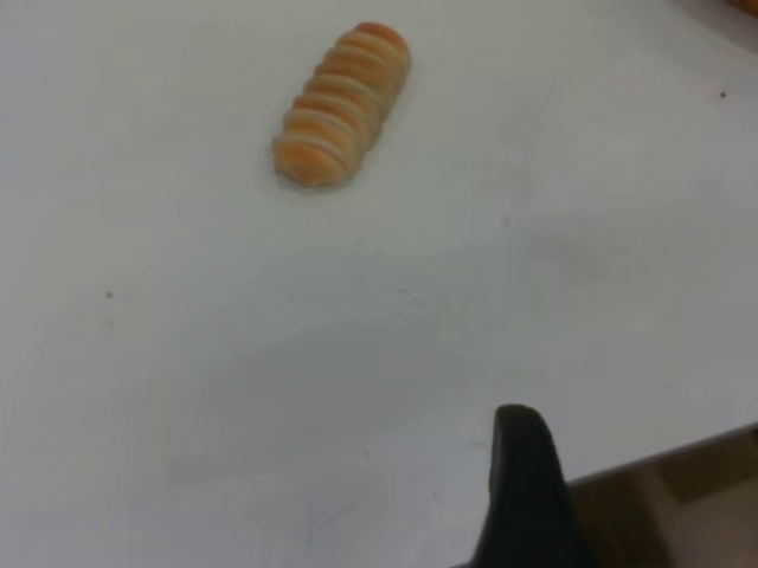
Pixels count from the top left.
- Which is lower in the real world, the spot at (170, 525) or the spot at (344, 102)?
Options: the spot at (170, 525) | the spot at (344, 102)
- the spot at (170, 525)
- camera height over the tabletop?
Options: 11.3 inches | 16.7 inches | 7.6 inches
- 16.7 inches
